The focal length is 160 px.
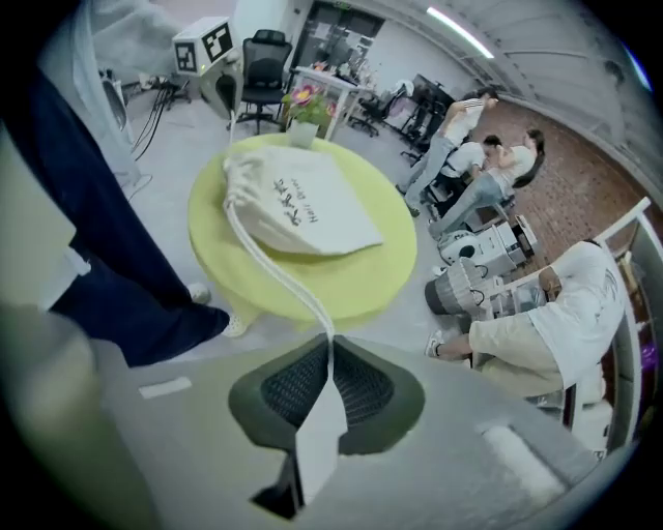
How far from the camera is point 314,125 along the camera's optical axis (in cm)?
30.7

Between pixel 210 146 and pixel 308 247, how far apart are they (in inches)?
72.31

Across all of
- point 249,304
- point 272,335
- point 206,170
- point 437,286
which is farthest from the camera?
point 437,286

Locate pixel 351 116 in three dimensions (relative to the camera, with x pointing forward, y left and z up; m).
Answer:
(2.281, -0.374, 2.636)

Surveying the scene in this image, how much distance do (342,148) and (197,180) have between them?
1.313 feet

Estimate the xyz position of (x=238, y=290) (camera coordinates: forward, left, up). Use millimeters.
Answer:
(180, 118, -40)

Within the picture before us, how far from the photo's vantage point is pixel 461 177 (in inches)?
58.55

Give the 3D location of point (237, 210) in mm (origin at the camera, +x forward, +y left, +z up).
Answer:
(186, 125, 65)

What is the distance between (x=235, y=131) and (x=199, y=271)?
161.4cm

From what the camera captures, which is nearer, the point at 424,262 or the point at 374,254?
the point at 374,254

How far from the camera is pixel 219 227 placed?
0.20 metres

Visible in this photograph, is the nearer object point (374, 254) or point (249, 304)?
point (249, 304)

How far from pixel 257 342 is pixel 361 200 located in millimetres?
770

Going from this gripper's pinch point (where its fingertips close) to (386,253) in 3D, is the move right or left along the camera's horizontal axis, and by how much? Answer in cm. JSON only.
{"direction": "right", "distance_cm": 11.5}

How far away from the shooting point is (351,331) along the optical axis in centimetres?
86.5

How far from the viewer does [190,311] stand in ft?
1.51

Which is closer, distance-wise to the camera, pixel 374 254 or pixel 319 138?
pixel 374 254

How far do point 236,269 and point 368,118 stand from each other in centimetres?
353.1

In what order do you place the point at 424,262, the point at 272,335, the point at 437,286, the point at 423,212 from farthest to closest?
the point at 423,212
the point at 424,262
the point at 437,286
the point at 272,335

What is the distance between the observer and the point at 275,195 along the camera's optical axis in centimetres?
23.8

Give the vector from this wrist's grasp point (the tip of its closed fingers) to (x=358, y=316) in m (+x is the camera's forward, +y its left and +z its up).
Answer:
(0.121, -0.049, -0.034)

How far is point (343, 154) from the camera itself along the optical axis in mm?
410

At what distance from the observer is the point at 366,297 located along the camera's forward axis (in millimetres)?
237

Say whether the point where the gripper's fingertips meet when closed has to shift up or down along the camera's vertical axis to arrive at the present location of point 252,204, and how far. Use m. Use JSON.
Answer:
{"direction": "up", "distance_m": 0.124}

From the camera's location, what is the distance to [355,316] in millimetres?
222

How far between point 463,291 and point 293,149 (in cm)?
120.0

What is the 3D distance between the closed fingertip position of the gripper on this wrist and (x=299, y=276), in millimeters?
119
